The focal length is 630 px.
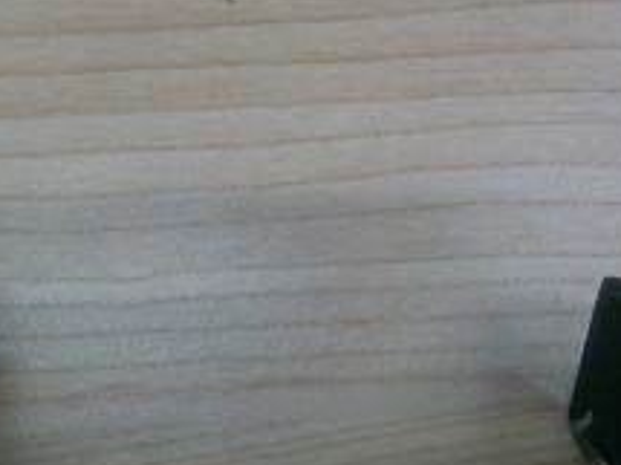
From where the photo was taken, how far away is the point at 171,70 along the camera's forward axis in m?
0.125

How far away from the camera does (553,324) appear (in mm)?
111

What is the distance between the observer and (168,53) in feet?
0.418

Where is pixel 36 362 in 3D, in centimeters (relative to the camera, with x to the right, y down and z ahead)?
(-4.4, 2.1, 9.4)

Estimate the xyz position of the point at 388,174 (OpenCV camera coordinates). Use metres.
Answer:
(0.014, -0.010, 0.121)

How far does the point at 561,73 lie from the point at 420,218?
47 millimetres

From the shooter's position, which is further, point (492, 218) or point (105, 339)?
point (492, 218)

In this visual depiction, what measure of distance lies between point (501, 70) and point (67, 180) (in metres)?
0.089

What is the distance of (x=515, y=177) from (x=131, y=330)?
7.6 cm

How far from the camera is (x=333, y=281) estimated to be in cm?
10.9

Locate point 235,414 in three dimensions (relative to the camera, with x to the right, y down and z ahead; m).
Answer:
(-0.012, 0.028, 0.096)

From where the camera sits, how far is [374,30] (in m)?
0.138

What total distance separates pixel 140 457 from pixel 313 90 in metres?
0.077

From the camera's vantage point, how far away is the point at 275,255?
11.0cm

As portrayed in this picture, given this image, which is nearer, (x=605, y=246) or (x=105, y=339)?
(x=105, y=339)

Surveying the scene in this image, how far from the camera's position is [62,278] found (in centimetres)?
10.1

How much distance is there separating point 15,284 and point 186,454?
4.1 cm

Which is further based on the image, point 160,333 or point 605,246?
point 605,246

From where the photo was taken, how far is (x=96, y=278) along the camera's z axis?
0.102 metres

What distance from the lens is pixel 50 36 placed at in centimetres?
12.5
